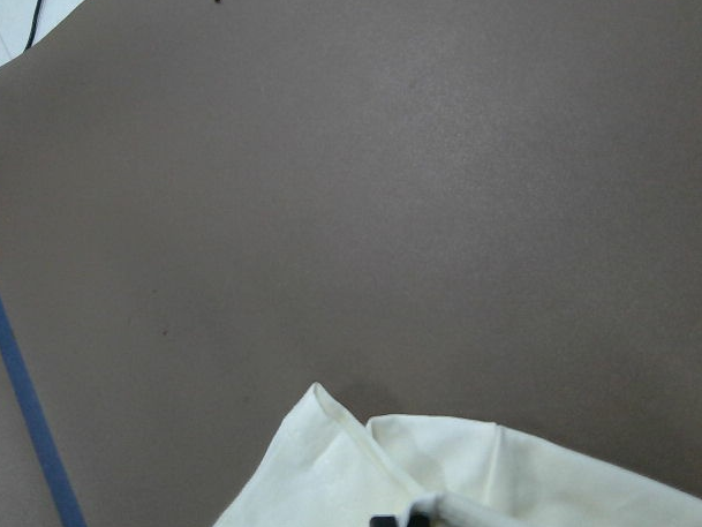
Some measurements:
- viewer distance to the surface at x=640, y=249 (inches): 7.2
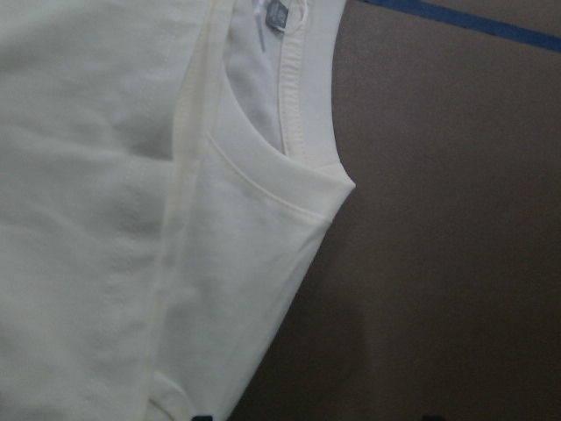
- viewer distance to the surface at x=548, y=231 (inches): 8.7
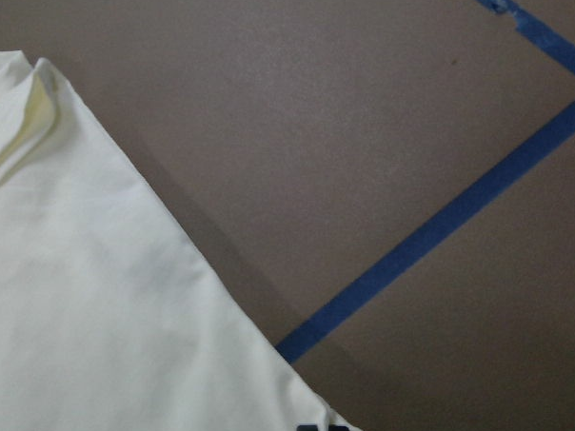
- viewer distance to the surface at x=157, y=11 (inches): 9.9
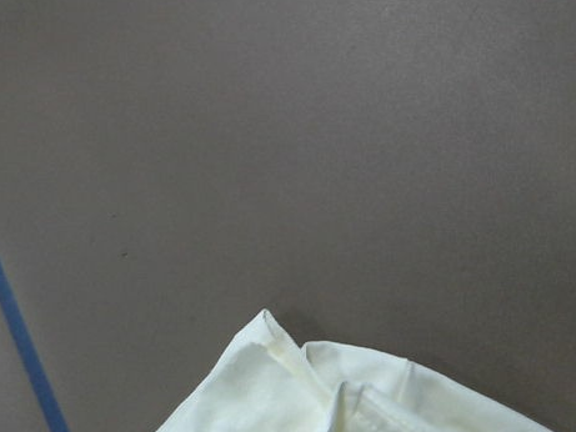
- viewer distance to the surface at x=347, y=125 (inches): 10.4
